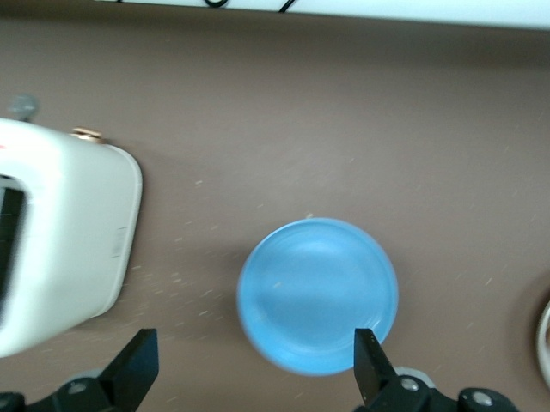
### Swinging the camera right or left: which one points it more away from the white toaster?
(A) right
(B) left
A

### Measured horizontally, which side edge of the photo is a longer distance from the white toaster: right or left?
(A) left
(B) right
B

